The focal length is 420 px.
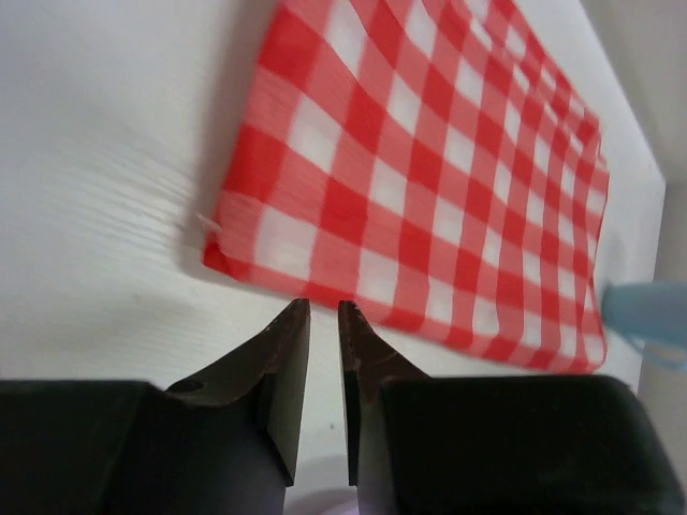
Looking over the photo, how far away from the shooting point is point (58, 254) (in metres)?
0.156

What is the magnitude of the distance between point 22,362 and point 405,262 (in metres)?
0.189

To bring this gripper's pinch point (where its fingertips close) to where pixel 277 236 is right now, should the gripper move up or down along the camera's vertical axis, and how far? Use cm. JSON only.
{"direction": "up", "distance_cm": 2.8}

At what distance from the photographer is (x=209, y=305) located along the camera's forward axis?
0.638 feet

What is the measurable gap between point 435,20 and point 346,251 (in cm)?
17.4

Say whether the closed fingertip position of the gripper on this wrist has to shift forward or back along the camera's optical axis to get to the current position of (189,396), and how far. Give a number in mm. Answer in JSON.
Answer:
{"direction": "back", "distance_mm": 80}

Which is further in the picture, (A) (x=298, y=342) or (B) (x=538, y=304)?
(B) (x=538, y=304)

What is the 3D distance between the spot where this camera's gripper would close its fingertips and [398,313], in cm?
10.7

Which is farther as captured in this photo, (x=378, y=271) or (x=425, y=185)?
(x=425, y=185)

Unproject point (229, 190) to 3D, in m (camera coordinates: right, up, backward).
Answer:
(-0.049, 0.031, -0.177)

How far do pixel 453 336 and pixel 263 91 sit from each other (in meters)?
0.199

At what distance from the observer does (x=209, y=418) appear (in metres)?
0.044

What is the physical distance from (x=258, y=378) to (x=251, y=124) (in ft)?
0.425

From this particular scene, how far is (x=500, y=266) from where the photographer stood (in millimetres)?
338

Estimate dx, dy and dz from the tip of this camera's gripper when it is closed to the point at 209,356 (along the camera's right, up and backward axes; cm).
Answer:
(-5.8, -2.7, -4.6)

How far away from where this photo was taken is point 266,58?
0.594 ft

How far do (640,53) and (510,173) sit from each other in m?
0.344

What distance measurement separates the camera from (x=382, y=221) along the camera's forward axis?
0.243 meters

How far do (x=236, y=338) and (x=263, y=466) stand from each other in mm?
141

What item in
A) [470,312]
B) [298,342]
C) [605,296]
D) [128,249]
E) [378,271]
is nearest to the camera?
[298,342]

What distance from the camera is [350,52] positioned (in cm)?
21.2

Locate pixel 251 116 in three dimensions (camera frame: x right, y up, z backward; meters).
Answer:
(-0.040, 0.063, -0.178)

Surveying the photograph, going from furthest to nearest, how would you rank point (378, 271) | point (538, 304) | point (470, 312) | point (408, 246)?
point (538, 304) → point (470, 312) → point (408, 246) → point (378, 271)

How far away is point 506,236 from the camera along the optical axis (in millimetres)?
347

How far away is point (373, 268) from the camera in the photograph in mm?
235

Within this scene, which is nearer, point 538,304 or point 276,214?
point 276,214

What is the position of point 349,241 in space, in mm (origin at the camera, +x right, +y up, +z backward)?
(2, 11, -223)
